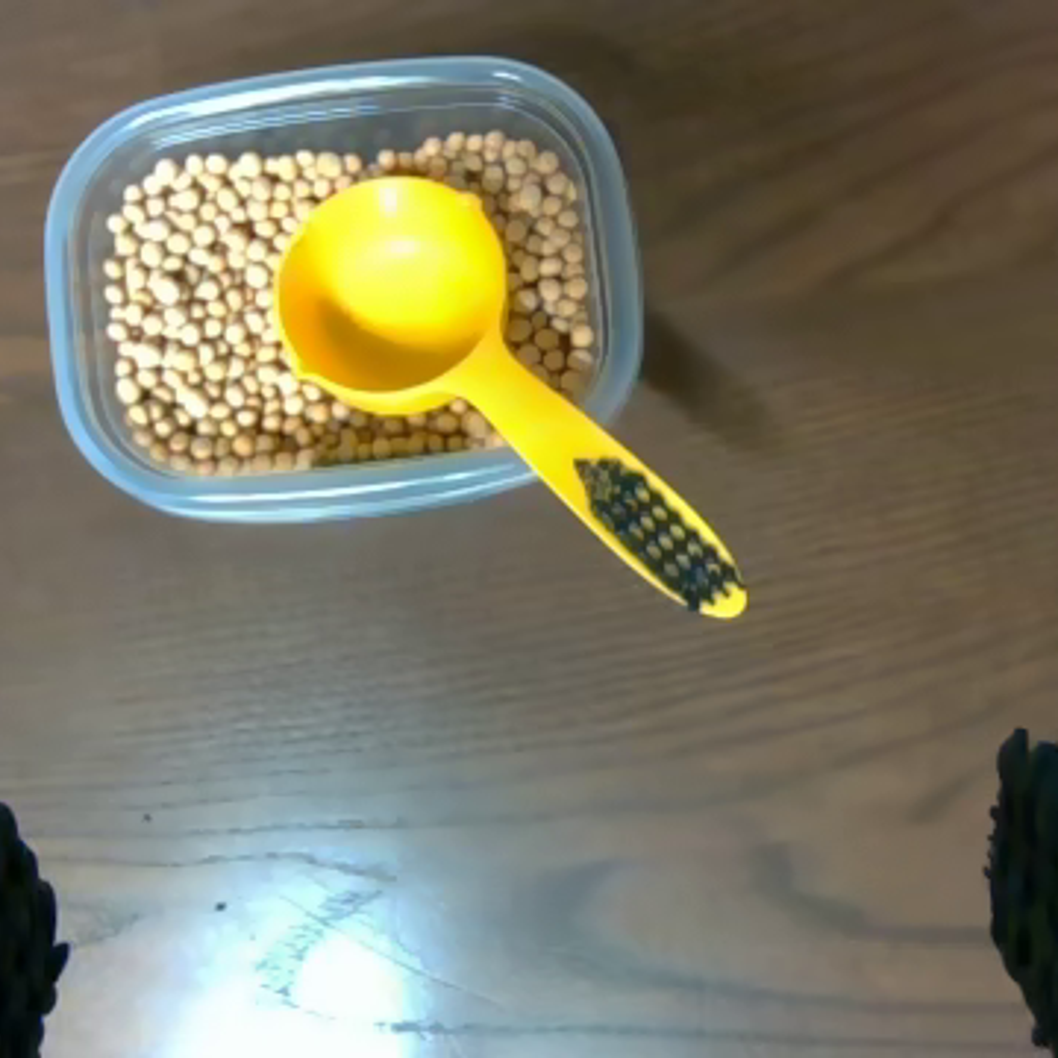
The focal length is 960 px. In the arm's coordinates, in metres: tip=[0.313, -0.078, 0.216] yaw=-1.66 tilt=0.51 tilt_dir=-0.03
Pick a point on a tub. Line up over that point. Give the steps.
Tub: at (77, 265)
Where the gripper would land: (507, 685)
Gap right in the picture ≈ -0.119 m
Gap up in the picture ≈ 0.120 m
Picture right, in the arm's axes = (cos(yaw), sin(yaw)) = (cos(-1.66), sin(-1.66)) = (-0.089, -0.996)
Picture up, in the arm's axes = (-sin(yaw), cos(yaw)) = (0.996, -0.089)
Move = gap right × picture right + gap up × picture up = -0.119 × (-0.089, -0.996) + 0.120 × (0.996, -0.089) = (0.130, 0.108) m
Goal = tip + move = (0.313, -0.078) + (0.130, 0.108) = (0.443, 0.030) m
Length of the move = √(0.130² + 0.108²) = 0.169 m
Already lined up (within 0.02 m)? 0.169 ≥ 0.02, so no
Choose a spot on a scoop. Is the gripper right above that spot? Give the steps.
Scoop: at (395, 286)
Where the gripper would land: (507, 685)
Gap right in the picture ≈ -0.030 m
Gap up in the picture ≈ 0.116 m
Picture right, in the arm's axes = (cos(yaw), sin(yaw)) = (cos(-1.66), sin(-1.66)) = (-0.089, -0.996)
Picture up, in the arm's axes = (-sin(yaw), cos(yaw)) = (0.996, -0.089)
Move = gap right × picture right + gap up × picture up = -0.030 × (-0.089, -0.996) + 0.116 × (0.996, -0.089) = (0.118, 0.020) m
Goal = tip + move = (0.313, -0.078) + (0.118, 0.020) = (0.431, -0.058) m
Length of the move = √(0.118² + 0.020²) = 0.120 m
Lined up (within 0.02 m)? 0.120 ≥ 0.02, so no
